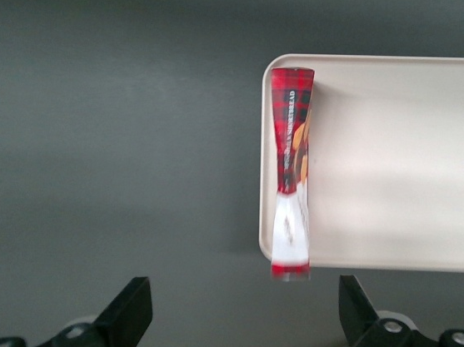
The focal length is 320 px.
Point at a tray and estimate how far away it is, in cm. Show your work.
Location: (414, 163)
Opposite edges: (394, 57), (394, 269)
Size in the image = 269 - 57 = 212 px
Physical size ~ 26.5 cm
Distance from the camera = focal length * physical size / size in the image = 320 * 26.5 / 212 = 40.0 cm
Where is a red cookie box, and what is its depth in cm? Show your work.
Location: (291, 163)
Opposite edges: (292, 68), (292, 275)
Size in the image = 275 - 68 = 207 px
Physical size ~ 19.8 cm
Distance from the camera = focal length * physical size / size in the image = 320 * 19.8 / 207 = 30.6 cm
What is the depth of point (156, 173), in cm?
41.7
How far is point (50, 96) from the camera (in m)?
0.408
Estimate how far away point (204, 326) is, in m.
0.449
